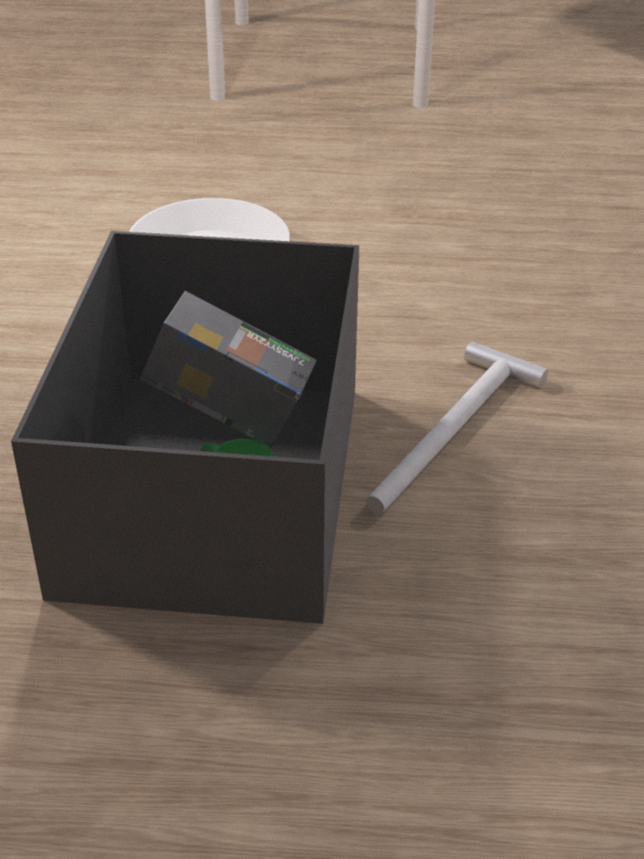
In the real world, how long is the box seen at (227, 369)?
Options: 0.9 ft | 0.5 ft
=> 0.5 ft
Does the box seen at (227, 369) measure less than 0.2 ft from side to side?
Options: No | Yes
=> No
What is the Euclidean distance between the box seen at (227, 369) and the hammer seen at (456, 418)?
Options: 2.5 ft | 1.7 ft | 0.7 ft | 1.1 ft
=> 1.1 ft
